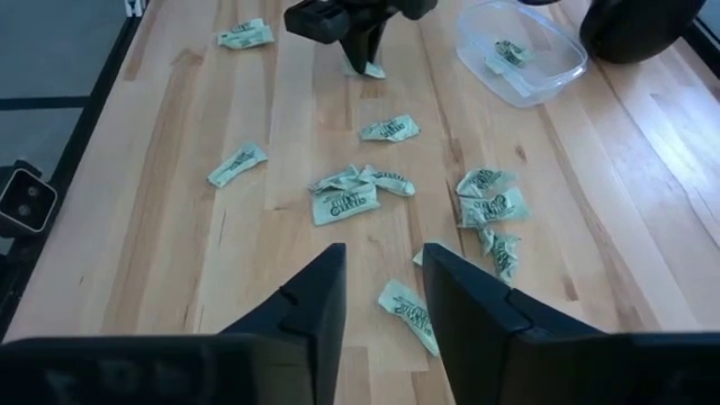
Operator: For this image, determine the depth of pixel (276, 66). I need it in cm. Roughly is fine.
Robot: around 44 centimeters
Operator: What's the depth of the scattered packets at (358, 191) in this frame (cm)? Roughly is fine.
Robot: around 34 centimeters
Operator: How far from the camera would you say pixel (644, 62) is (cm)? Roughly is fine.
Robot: around 46 centimeters
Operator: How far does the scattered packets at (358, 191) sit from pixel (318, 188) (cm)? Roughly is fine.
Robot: around 4 centimeters
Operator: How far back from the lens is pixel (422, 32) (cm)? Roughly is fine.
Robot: around 48 centimeters
